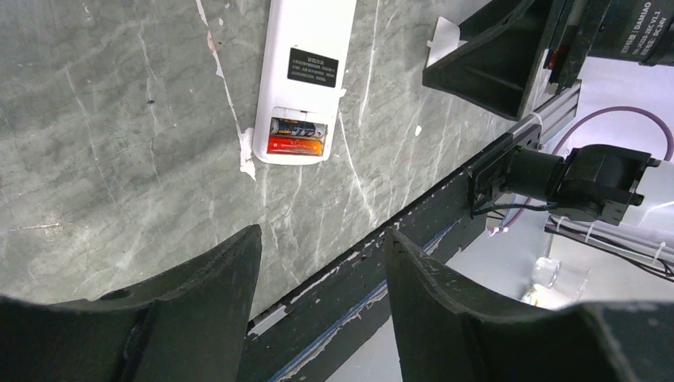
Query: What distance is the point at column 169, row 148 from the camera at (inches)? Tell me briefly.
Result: The point at column 169, row 148 has a depth from the camera of 7.1in.
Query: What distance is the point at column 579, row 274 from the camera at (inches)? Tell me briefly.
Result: The point at column 579, row 274 has a depth from the camera of 30.0in.
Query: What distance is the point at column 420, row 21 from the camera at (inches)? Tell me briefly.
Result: The point at column 420, row 21 has a depth from the camera of 11.2in.
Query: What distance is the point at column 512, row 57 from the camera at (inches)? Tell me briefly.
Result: The point at column 512, row 57 has a depth from the camera of 8.7in.
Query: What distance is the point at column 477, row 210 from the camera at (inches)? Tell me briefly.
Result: The point at column 477, row 210 has a depth from the camera of 17.6in.
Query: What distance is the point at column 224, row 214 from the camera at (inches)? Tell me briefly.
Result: The point at column 224, row 214 has a depth from the camera of 8.4in.
